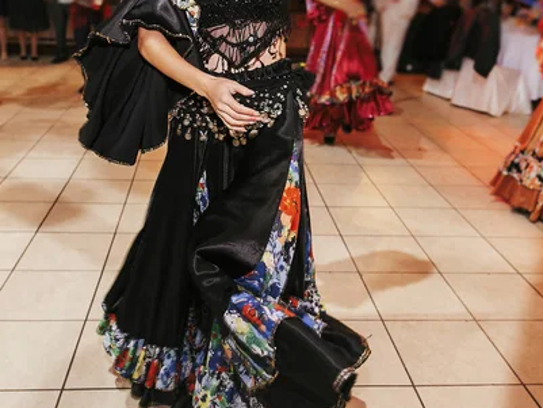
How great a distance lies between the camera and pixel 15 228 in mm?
3147

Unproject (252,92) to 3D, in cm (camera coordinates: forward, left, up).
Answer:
(140, 5, 26)

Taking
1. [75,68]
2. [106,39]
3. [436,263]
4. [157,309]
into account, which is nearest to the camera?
[106,39]

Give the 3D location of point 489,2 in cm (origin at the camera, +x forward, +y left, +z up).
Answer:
(684, -246, 228)

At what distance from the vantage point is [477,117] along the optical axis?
6.39 meters

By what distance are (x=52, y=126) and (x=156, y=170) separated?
4.94ft

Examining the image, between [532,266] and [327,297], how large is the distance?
1199mm

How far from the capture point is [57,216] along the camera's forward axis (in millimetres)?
3341

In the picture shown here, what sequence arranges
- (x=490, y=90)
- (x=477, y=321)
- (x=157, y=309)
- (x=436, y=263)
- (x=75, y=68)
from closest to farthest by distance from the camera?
(x=157, y=309) → (x=477, y=321) → (x=436, y=263) → (x=490, y=90) → (x=75, y=68)

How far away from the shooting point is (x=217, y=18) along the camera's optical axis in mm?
1479

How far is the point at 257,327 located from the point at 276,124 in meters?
0.52

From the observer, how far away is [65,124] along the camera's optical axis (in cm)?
528

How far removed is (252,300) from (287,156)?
1.24ft

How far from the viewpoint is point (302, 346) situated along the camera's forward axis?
1.45 metres

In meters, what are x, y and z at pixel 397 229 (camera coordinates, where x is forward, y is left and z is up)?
(3.45, -0.72, -0.15)

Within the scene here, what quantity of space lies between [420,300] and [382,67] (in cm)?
563

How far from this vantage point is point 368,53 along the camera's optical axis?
4.85 metres

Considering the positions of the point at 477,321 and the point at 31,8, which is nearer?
the point at 477,321

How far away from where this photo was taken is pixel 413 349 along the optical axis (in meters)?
2.36

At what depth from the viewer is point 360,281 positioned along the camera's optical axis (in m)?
2.83

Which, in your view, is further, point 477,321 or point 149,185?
point 149,185

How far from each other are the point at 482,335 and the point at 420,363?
0.37m

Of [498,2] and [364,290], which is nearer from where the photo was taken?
[364,290]
